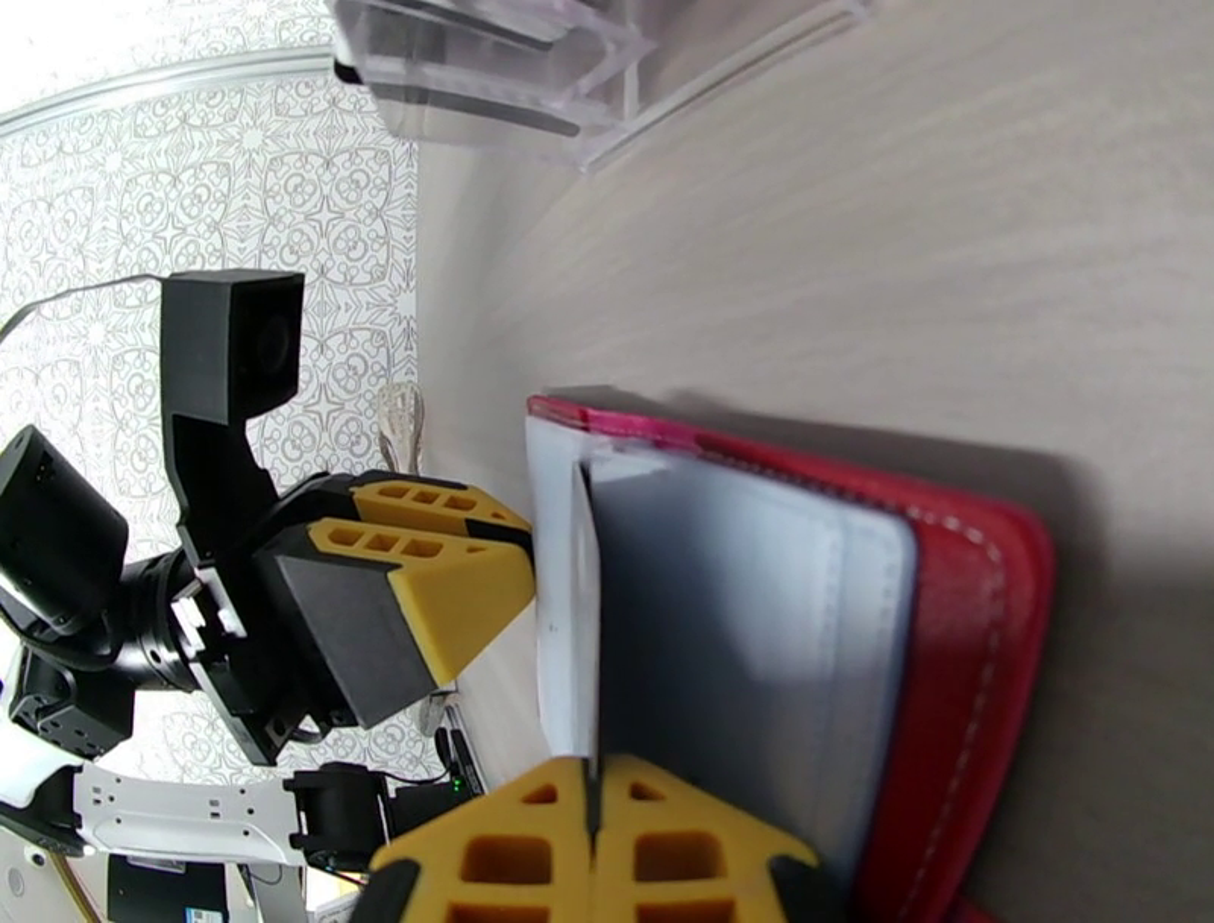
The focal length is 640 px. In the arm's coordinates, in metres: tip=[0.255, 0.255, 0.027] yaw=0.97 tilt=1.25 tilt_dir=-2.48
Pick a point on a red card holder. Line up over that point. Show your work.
Red card holder: pixel (984, 582)
Where the gripper would land: (676, 773)
Offset right in the picture ≈ 0.046 m
Offset up in the picture ≈ 0.048 m
Picture right, in the arm's axes = (cos(yaw), sin(yaw)) = (cos(0.97), sin(0.97)) = (0.565, 0.825)
Picture up, in the arm's axes = (-sin(yaw), cos(yaw)) = (-0.825, 0.565)
Move = offset right × picture right + offset up × picture up = 0.046 × (0.565, 0.825) + 0.048 × (-0.825, 0.565) = (-0.014, 0.065) m
New position = tip + move = (0.255, 0.255) + (-0.014, 0.065) = (0.241, 0.320) m
Length of the move = √((-0.014)² + 0.065²) = 0.066 m
Lined up before the move (within 0.02 m)? 0.066 ≥ 0.02, so no
